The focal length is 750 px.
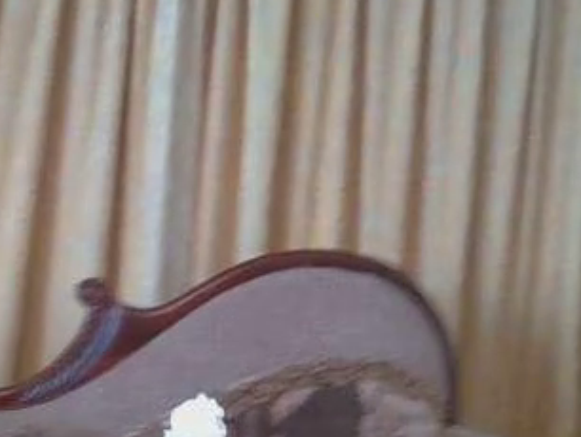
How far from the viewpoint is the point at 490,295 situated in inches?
89.82

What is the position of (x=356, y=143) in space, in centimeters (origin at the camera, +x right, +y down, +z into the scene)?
(18.0, -21.2, 223.7)

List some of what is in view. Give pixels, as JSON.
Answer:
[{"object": "crumpled white scrap", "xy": [196, 426]}]

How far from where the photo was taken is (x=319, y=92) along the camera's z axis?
2.23 meters

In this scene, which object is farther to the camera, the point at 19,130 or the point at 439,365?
the point at 19,130

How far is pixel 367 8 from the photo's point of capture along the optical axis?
2.27 meters

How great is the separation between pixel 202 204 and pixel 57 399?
0.80m

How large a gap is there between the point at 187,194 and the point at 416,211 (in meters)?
0.67

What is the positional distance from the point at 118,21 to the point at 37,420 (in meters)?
1.16

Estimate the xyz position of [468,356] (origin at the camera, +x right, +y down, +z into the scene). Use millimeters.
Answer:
(510, 405, 2241)

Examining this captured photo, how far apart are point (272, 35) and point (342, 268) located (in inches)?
33.91

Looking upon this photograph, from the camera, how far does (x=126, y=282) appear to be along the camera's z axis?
2.02 m

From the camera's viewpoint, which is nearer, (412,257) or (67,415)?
(67,415)

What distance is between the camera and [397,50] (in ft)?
7.47

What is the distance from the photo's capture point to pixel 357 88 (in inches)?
88.59

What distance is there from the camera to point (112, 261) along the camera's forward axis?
6.651 feet

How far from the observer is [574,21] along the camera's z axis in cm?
238.8
